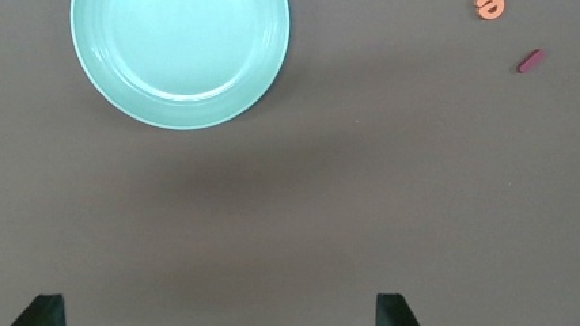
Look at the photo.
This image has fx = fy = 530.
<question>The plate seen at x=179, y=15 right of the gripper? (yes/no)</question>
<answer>No</answer>
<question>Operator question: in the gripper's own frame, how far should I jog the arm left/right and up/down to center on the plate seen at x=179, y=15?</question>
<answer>6.1cm to the left / 11.8cm up</answer>
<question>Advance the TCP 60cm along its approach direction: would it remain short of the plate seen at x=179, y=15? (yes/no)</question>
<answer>No</answer>
